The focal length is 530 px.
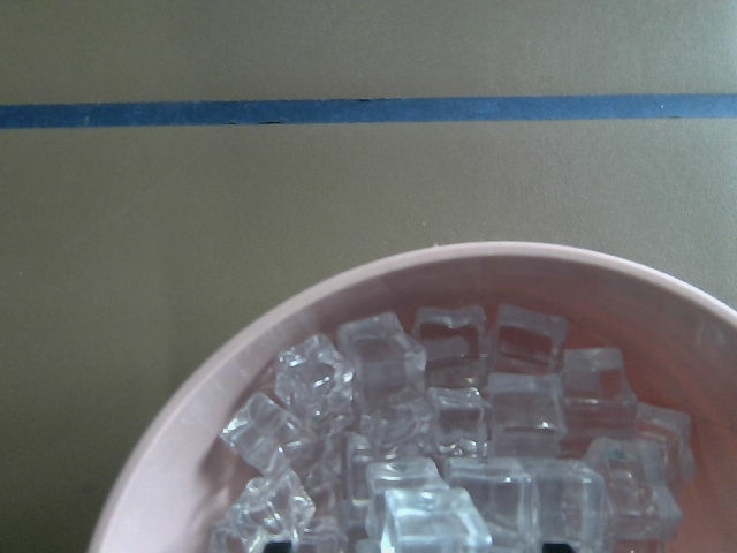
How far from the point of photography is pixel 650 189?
0.226 m

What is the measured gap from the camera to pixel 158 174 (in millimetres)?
223

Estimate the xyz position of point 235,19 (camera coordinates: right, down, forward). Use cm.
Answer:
(-5.7, -10.8, 22.5)

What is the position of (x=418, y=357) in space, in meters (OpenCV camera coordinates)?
(0.016, 0.027, 0.173)

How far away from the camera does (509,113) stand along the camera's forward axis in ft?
0.740

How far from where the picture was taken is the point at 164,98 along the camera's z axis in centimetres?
22.4

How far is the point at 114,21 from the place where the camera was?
0.735 feet

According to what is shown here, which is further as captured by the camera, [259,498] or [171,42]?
[171,42]

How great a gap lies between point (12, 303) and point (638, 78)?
0.921 feet

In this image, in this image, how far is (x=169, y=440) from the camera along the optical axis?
132 millimetres

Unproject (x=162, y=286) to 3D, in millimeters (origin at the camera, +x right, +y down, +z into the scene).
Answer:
(-87, 5, 223)

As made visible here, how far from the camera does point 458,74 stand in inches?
8.88

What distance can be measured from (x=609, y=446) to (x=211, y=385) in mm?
123

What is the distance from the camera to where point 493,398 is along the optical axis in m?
0.173

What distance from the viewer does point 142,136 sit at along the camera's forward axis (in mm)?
224

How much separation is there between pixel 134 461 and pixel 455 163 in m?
0.163

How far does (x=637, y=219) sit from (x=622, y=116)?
4.4 centimetres

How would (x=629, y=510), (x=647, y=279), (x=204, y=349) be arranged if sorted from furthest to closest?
1. (x=204, y=349)
2. (x=629, y=510)
3. (x=647, y=279)

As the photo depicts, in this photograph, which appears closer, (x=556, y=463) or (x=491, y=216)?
(x=556, y=463)

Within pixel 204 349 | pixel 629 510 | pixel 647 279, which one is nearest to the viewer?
pixel 647 279

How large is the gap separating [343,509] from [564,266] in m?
0.105

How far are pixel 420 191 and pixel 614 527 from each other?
0.457 ft
